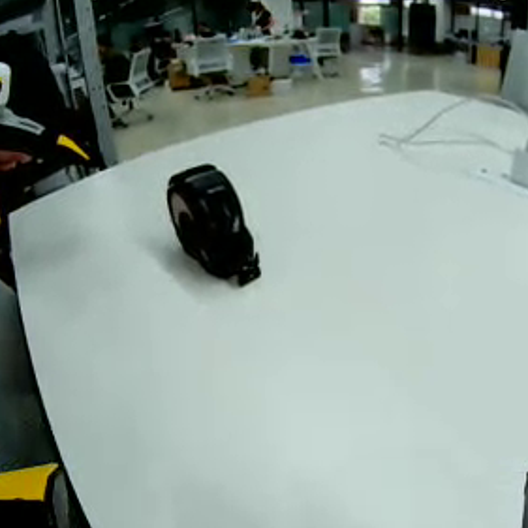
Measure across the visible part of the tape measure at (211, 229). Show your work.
Actual size ≈ 10.3 cm
Edges: (190, 168), (230, 281)
Size in the image = √((230 - 190)² + (281 - 168)²) = 120 px
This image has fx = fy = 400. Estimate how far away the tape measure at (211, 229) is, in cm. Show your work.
Depth = focal length · actual size / size in the image = 400 · 10.3 / 120 = 34.3 cm
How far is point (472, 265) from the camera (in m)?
0.338
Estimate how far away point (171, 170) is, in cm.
55.8
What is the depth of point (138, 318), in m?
0.301
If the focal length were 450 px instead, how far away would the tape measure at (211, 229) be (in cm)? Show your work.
Depth = focal length · actual size / size in the image = 450 · 10.3 / 120 = 38.6 cm
